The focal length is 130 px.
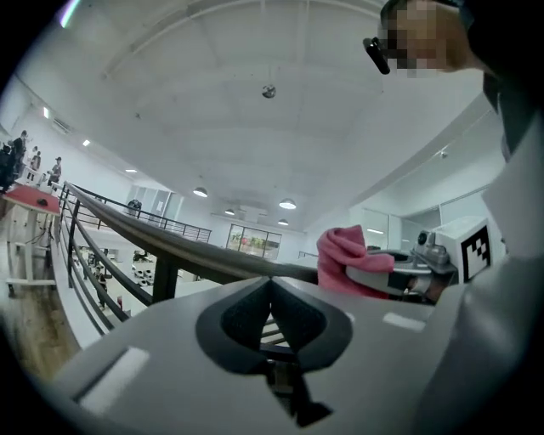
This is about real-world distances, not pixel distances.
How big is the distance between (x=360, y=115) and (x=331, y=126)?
0.62m

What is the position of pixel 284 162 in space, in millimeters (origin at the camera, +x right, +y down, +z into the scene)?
(445, -1588, 3613)

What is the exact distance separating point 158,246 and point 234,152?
156.33 inches

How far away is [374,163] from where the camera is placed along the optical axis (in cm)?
147.8

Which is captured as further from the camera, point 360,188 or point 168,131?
point 168,131

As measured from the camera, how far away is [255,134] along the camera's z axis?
284.0cm

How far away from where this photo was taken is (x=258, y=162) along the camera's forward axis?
3.83 metres

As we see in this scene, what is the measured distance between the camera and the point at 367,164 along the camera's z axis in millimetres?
1658

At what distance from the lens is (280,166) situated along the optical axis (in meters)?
3.82

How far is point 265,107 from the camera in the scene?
6.915 ft

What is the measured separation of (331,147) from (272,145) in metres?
1.49

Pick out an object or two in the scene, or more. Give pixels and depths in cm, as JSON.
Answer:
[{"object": "wide white ceiling", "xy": [254, 127], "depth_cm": 262.0}]

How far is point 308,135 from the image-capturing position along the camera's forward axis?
2.58m

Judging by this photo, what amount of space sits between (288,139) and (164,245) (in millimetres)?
3290

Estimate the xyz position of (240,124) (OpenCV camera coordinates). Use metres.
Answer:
(-0.658, -2.153, 2.598)

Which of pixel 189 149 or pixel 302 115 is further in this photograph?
pixel 189 149

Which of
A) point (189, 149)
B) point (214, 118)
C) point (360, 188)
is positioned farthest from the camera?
point (189, 149)

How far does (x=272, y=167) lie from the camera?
3909 mm
